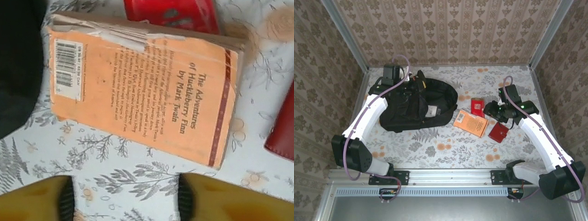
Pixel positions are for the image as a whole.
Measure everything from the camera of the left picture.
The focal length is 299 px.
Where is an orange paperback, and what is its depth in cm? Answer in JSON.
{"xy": [143, 98], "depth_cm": 26.0}
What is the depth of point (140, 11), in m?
0.27
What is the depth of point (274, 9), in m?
0.23
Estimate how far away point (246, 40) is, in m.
0.22
